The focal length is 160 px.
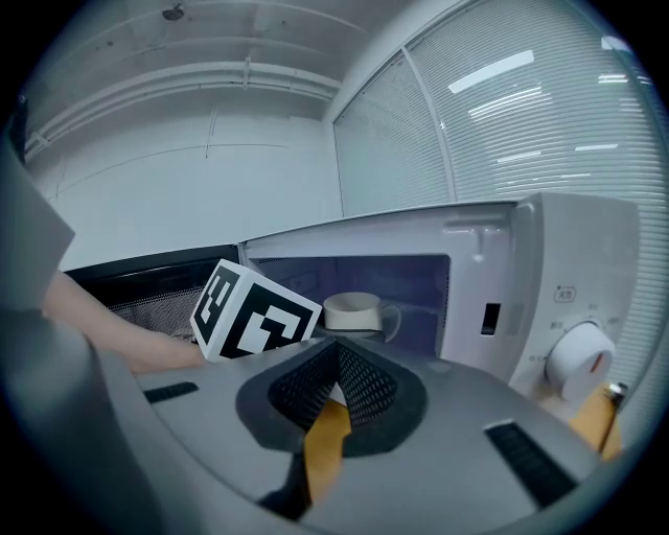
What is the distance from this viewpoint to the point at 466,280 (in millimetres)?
90

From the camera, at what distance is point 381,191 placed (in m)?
1.154

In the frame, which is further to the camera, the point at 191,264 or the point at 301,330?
the point at 191,264

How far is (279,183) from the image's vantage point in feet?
5.250

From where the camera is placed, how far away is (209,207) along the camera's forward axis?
4.278 feet

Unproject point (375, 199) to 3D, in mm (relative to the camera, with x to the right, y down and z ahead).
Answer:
(322, -533, 1225)

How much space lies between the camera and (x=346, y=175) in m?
1.508

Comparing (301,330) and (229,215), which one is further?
(229,215)

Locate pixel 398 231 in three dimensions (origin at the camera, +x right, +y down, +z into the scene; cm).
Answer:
(4.6, -2.4, 11.0)

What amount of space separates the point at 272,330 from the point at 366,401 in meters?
0.076

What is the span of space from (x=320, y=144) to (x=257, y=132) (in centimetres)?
79.6

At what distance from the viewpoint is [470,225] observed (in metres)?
0.082

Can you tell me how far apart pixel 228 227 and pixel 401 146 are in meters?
1.688

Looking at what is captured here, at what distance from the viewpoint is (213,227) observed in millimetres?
1341

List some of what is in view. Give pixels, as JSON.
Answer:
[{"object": "cup", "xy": [355, 310]}, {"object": "dial", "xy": [580, 359]}]

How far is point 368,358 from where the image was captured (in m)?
0.075

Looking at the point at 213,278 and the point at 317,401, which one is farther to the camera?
the point at 213,278

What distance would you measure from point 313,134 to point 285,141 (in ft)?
1.294
